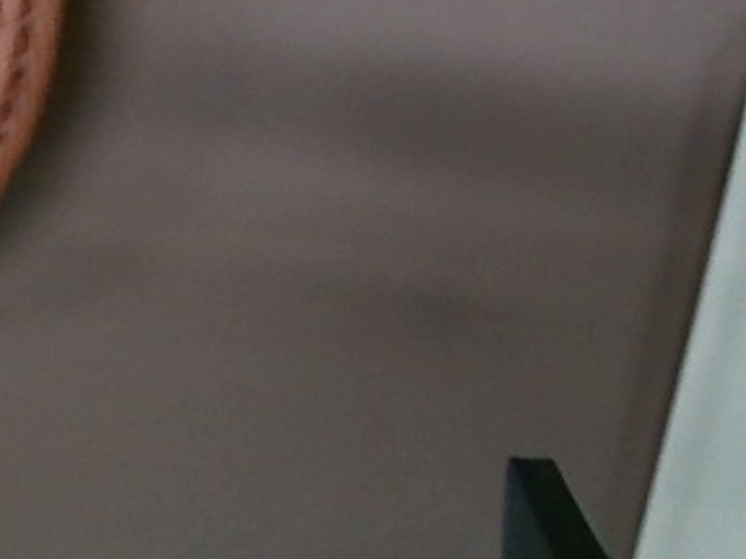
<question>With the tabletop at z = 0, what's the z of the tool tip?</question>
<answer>23.1 cm.</answer>
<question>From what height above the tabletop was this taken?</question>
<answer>37.2 cm.</answer>
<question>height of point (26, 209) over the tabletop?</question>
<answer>0.0 cm.</answer>
